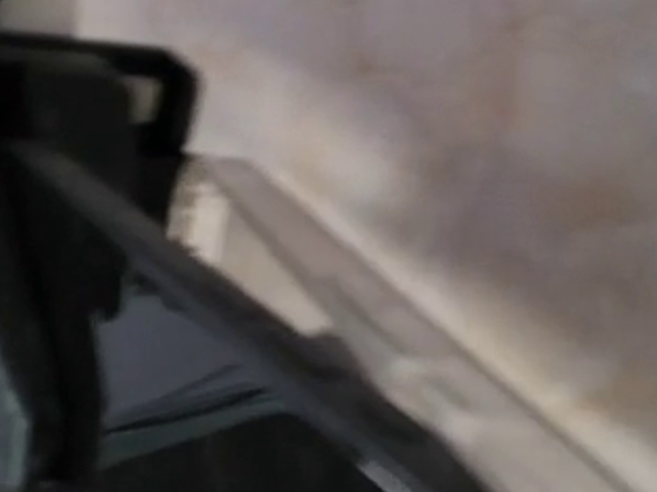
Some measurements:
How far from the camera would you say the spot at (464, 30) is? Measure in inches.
10.2 in
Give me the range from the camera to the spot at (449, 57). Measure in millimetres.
261 mm
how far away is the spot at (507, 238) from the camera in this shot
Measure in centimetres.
23.2 cm
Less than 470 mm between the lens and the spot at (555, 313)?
yes
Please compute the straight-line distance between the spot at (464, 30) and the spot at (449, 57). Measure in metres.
0.008 m
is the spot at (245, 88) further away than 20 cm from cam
yes
